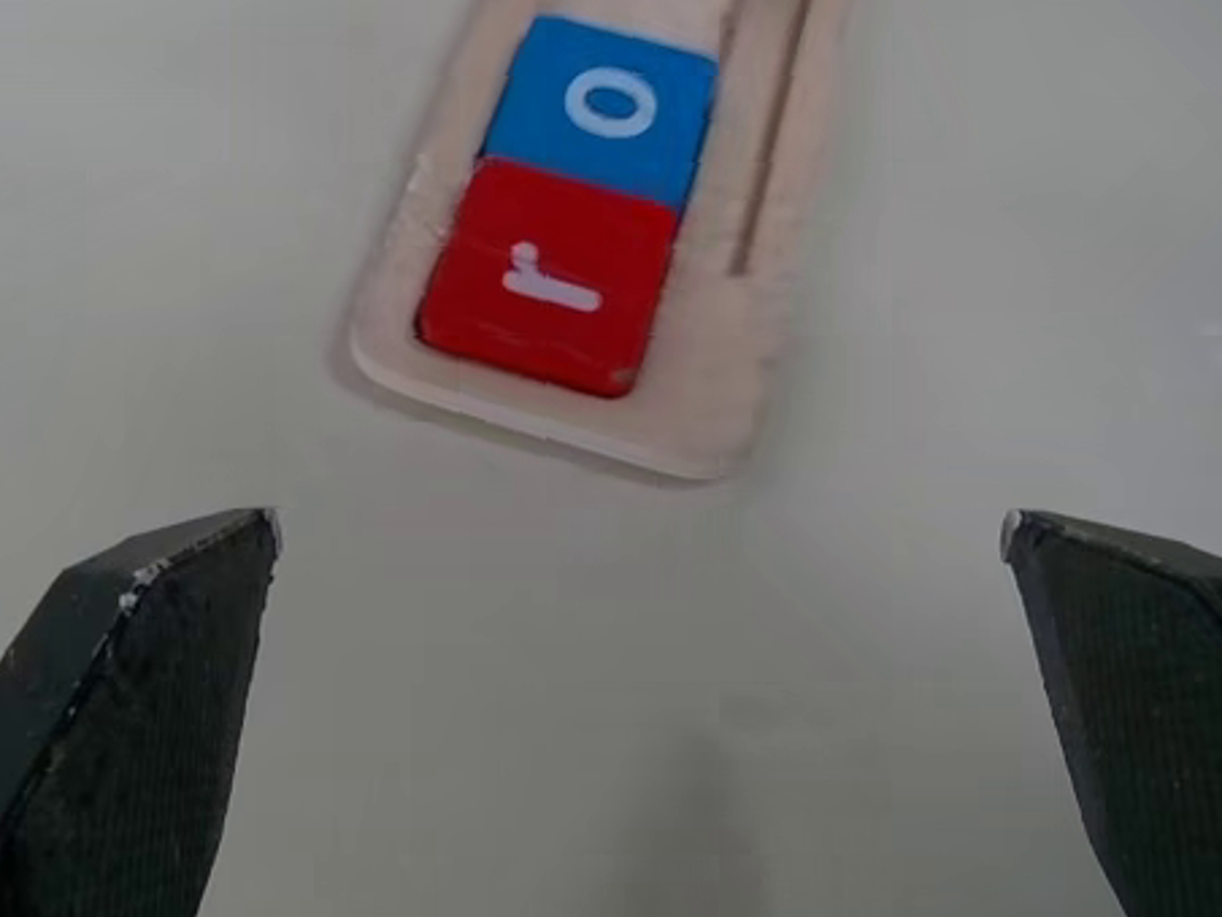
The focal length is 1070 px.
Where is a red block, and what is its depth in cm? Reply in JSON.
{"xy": [550, 277], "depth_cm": 15.2}
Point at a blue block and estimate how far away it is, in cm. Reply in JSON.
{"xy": [604, 106], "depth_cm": 16.5}
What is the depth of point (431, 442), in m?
0.14
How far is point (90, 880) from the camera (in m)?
0.06
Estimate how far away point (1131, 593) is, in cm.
8.1
